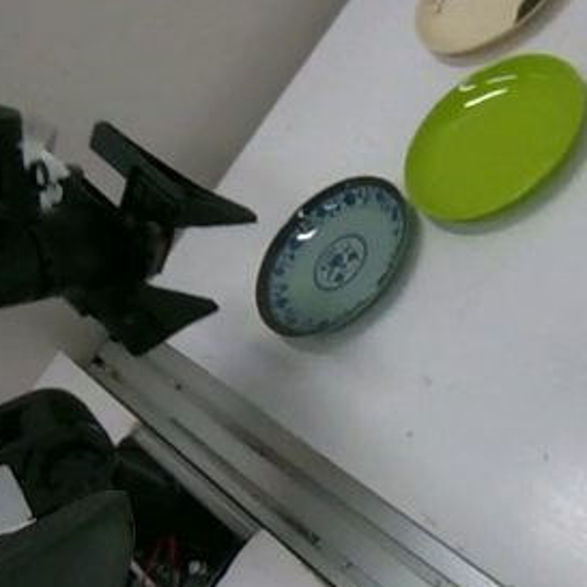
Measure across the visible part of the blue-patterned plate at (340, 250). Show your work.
Actual size ≈ 14.8 cm
Edges: (267, 325), (398, 194)
Size in pixels = √((398 - 267)² + (325 - 194)²) = 185 px
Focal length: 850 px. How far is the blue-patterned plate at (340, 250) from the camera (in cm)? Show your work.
Depth = focal length × actual size / size in pixels = 850 × 14.8 / 185 = 68.0 cm
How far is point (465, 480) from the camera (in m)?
0.529
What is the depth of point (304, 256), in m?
0.714
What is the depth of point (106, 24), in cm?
78.9
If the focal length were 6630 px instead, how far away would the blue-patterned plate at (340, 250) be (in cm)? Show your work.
Depth = focal length × actual size / size in pixels = 6630 × 14.8 / 185 = 530.4 cm
